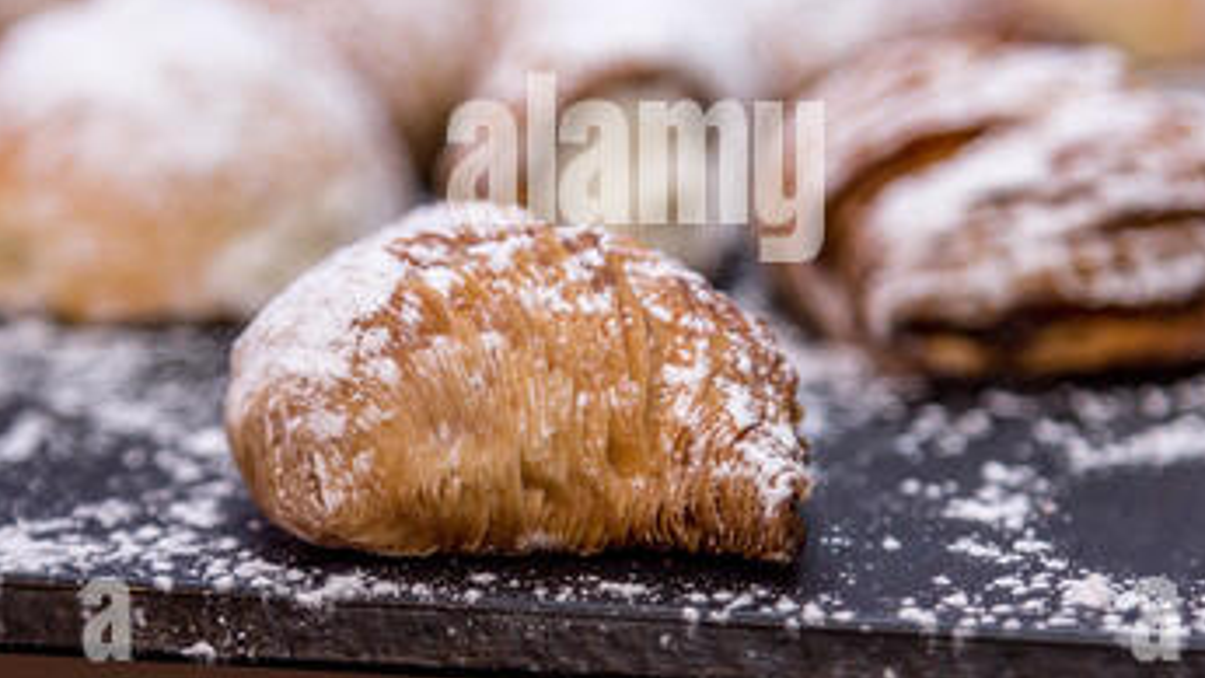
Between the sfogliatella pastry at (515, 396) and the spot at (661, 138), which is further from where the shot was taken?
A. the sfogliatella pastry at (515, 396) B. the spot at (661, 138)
B

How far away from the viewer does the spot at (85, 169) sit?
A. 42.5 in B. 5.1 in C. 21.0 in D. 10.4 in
C

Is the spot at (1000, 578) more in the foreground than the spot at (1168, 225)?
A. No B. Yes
B

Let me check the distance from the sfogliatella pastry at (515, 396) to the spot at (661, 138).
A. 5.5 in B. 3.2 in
A

